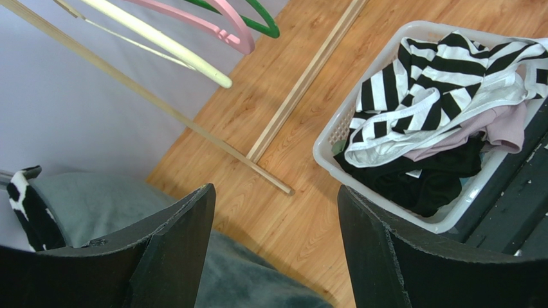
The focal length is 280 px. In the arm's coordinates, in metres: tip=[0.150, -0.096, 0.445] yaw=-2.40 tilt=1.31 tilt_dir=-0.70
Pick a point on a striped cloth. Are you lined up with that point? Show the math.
Striped cloth: pixel (451, 78)
Spot straight below the gripper: (378, 250)
Error right in the image ≈ 0.153 m
Error up in the image ≈ 0.228 m
Image right, in the arm's axes = (cos(yaw), sin(yaw)) = (cos(-2.40), sin(-2.40)) = (-0.737, -0.675)
Image up, in the arm's axes = (-sin(yaw), cos(yaw)) = (0.675, -0.737)
Move = error right * image right + error up * image up = 0.153 * (-0.737, -0.675) + 0.228 * (0.675, -0.737) = (0.041, -0.271) m
New position = tip + move = (0.150, -0.096) + (0.041, -0.271) = (0.191, -0.367) m
Distance to move = sqrt(0.041^2 + (-0.271)^2) = 0.274 m
Lined up (within 0.02 m)? 0.274 >= 0.02, so no
